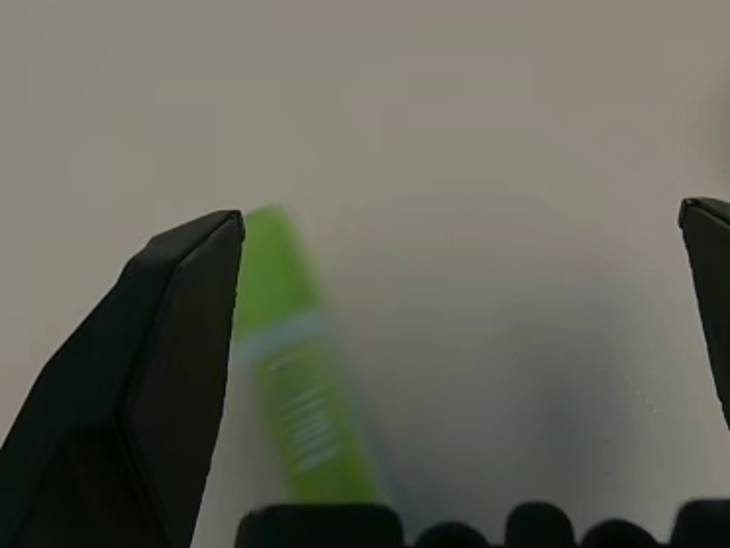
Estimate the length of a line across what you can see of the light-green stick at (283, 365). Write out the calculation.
True span ≈ 2.1 cm
Endpoints: (251, 375), (332, 351)
Span in pixels = √((332 − 251)² + (375 − 351)²) = 84 px
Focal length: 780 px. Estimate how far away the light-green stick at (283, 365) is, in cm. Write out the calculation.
Depth = focal length × true span / span in pixels = 780 × 2.1 / 84 = 19.5 cm
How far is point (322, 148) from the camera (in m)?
0.230
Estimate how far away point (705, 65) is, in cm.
23.1
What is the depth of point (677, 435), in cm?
18.3
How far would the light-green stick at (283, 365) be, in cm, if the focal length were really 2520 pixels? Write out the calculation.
Depth = focal length × true span / span in pixels = 2520 × 2.1 / 84 = 63.0 cm
